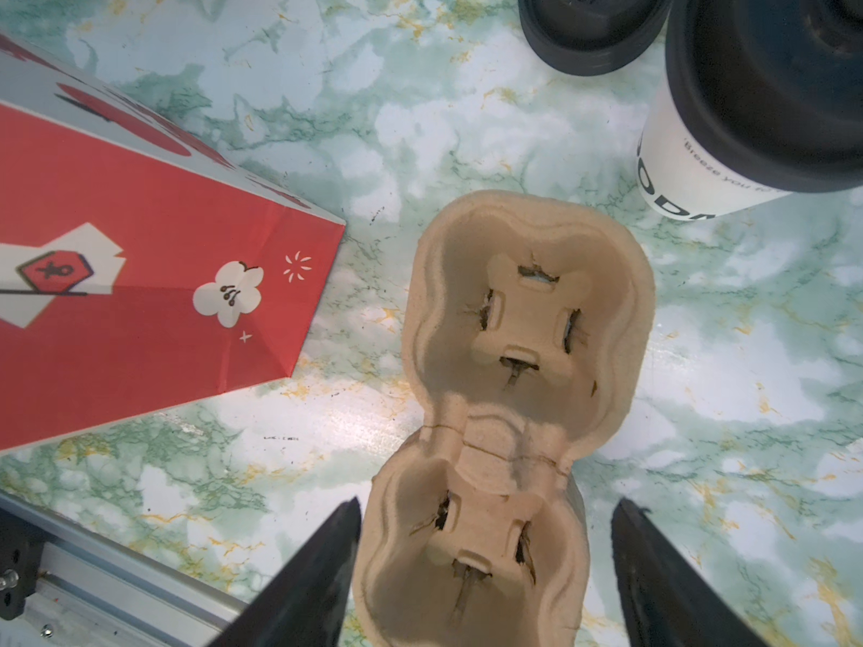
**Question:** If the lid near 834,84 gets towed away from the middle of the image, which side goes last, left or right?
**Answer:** left

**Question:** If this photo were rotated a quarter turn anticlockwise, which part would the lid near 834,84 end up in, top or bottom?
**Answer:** top

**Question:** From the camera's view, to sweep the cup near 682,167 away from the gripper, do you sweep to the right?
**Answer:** yes

